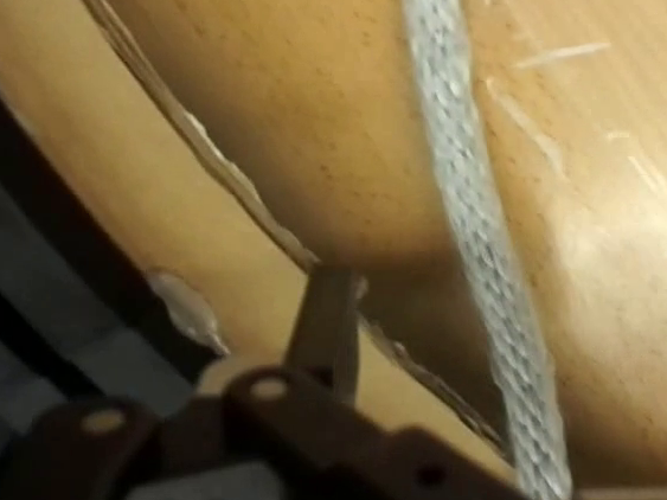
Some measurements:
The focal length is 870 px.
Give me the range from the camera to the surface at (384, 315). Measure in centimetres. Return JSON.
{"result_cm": 32}
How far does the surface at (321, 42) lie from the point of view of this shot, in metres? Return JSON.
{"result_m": 0.28}
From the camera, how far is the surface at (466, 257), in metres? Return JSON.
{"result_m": 0.30}
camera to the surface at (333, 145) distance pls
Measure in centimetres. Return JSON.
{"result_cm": 30}
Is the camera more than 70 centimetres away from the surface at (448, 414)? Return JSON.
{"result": false}
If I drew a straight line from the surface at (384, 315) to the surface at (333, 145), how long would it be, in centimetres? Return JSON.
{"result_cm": 7}
